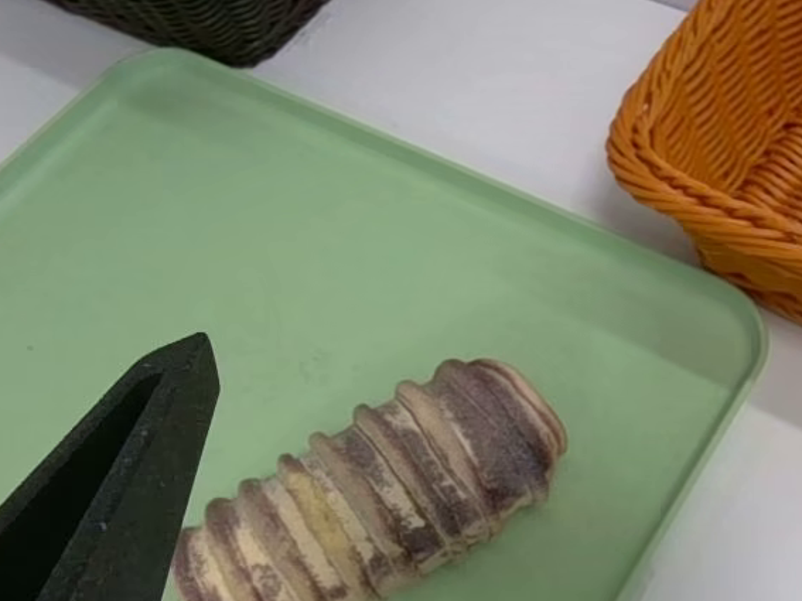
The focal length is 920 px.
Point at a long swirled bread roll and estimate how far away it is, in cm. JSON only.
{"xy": [401, 489], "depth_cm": 32.6}
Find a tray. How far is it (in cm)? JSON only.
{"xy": [205, 209], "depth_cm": 45.6}
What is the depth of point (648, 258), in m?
0.409
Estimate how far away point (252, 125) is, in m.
0.484
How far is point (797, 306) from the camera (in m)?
0.381
